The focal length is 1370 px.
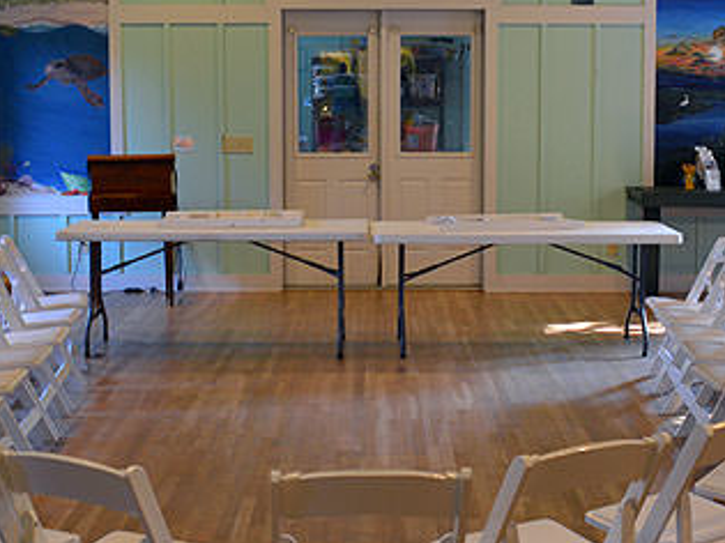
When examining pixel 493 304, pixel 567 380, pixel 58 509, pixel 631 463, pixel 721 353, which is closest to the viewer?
pixel 631 463

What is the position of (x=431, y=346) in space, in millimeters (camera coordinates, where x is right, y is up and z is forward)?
(468, -505, 9254)

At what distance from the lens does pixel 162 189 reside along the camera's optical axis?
9.93m

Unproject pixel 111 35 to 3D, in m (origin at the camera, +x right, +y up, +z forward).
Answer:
(-2.07, 1.95, 11.30)

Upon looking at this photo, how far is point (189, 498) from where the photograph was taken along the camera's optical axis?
591 cm

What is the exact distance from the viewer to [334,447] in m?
6.74

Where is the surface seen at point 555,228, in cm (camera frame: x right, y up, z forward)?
(128, 28, 900)

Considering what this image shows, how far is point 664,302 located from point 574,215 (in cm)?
317

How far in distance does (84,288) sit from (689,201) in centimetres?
509

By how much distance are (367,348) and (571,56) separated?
3.60 metres

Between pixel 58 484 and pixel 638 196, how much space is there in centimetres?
827

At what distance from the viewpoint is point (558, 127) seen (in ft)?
37.6

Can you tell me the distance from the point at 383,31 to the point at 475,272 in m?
2.19

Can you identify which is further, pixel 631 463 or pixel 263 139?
pixel 263 139

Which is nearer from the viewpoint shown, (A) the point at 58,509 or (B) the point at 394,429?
(A) the point at 58,509

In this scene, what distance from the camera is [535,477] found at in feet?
11.0

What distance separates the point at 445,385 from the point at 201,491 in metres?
2.40

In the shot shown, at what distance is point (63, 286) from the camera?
1162 centimetres

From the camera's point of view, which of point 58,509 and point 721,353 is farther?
point 721,353

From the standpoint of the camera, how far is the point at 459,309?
1076cm

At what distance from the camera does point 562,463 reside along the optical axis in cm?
342

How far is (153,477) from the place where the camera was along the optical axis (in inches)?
245

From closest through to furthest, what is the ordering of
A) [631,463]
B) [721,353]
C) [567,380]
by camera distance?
[631,463] → [721,353] → [567,380]
